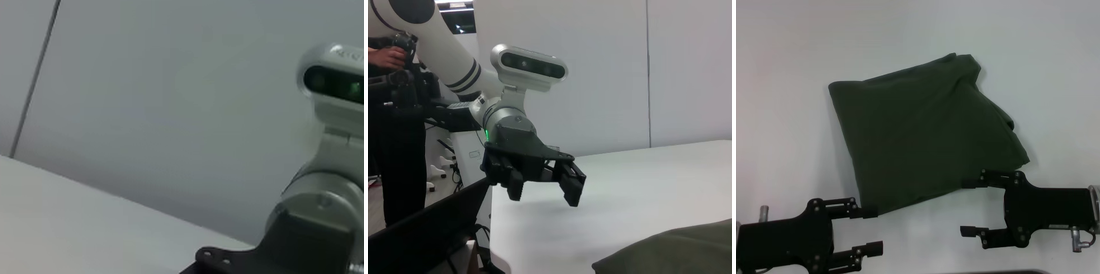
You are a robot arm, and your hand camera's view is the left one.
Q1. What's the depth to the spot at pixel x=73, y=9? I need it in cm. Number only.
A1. 85.3

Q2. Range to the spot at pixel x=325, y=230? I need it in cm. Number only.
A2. 35.9

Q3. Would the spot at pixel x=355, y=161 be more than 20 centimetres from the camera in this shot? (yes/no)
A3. yes

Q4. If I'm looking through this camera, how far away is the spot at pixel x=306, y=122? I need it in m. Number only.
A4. 0.841

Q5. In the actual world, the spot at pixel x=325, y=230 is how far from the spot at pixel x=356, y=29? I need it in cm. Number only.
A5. 50.2

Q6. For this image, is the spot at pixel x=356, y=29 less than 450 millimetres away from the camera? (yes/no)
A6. no

